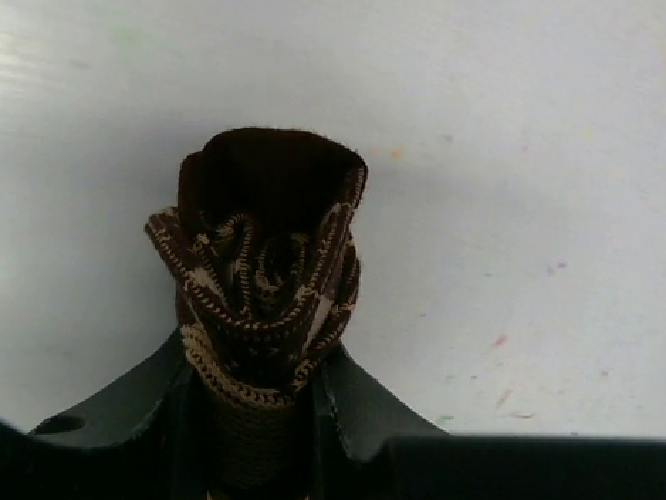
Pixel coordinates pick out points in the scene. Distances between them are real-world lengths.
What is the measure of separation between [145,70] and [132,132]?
0.017 m

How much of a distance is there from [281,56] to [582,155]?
0.136m

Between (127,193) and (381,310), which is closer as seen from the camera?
(127,193)

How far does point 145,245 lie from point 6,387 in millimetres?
54

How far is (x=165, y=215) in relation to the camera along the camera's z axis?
0.118m

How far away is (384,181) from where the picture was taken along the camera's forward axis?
0.190 meters

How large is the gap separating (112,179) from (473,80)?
0.416ft

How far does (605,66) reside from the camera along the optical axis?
229 millimetres

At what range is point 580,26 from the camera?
0.218 metres

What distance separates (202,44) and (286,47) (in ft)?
0.083

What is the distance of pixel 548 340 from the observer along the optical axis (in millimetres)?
247

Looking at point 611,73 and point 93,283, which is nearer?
point 93,283

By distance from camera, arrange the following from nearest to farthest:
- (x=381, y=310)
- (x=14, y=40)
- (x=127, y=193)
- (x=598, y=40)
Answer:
1. (x=14, y=40)
2. (x=127, y=193)
3. (x=381, y=310)
4. (x=598, y=40)

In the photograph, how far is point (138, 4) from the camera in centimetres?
14.2

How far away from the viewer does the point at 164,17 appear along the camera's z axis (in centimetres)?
14.6

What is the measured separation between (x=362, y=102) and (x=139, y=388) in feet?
0.395

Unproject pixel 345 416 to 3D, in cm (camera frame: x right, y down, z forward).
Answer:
(0.2, 2.5, 8.3)

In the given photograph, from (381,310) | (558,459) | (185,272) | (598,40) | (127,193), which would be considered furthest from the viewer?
(598,40)

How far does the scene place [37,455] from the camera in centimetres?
3.1

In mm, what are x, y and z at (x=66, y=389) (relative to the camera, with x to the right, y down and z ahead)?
(-76, 40, 152)

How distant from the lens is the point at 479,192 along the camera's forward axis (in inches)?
8.29

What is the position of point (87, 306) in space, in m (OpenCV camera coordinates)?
(-0.069, 0.016, 0.151)

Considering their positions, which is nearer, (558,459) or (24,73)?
(558,459)
